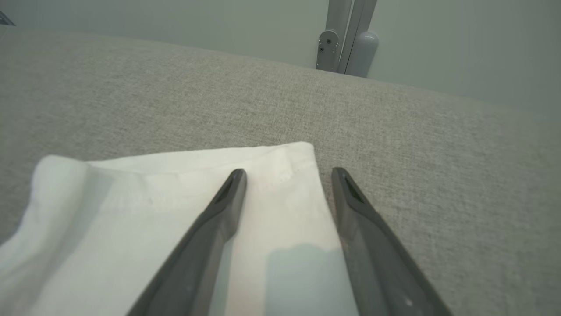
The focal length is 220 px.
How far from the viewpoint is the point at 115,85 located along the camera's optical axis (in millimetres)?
157

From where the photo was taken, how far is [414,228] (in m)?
0.101

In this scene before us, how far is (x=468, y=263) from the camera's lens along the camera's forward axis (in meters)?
0.093

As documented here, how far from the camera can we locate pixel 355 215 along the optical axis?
3.07 inches

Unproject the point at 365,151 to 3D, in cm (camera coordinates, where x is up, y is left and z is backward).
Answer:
(0.3, -5.1, -12.8)

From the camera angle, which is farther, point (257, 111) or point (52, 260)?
point (257, 111)

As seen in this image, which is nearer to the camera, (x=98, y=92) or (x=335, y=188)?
(x=335, y=188)

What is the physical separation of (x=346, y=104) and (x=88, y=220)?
163 mm

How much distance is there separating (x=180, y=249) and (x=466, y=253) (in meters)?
0.120

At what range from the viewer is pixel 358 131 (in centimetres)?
13.8

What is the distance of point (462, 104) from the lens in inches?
6.38

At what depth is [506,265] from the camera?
0.303 feet

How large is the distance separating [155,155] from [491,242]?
0.176 m

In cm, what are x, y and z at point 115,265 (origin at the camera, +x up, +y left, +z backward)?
(-4.6, 6.8, -8.8)

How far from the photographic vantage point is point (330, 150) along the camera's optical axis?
0.417 ft

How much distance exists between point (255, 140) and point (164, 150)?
5.2 centimetres

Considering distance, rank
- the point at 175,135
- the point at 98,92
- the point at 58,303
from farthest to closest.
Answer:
the point at 98,92 → the point at 175,135 → the point at 58,303
